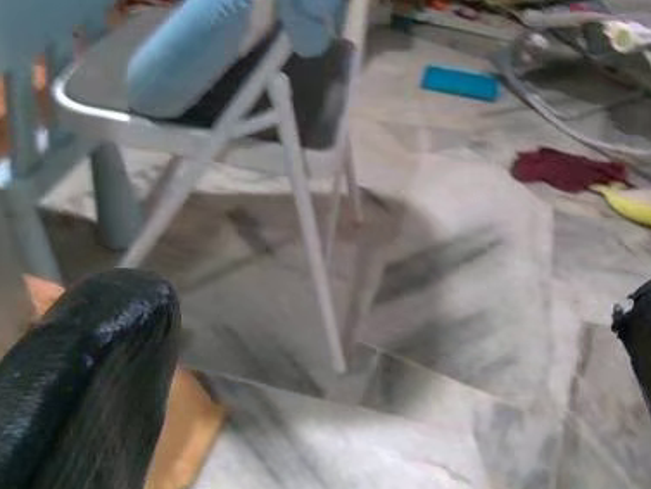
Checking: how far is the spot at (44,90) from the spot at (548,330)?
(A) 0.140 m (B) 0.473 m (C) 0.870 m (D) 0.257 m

(C)

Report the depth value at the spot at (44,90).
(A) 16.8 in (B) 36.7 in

(B)

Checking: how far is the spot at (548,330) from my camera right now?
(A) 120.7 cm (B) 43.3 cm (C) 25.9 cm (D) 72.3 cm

(A)

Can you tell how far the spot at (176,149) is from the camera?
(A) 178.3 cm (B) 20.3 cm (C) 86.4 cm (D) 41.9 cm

(C)

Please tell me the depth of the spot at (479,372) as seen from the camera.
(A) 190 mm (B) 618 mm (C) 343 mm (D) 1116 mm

(D)

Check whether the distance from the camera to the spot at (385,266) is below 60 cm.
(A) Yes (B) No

(B)

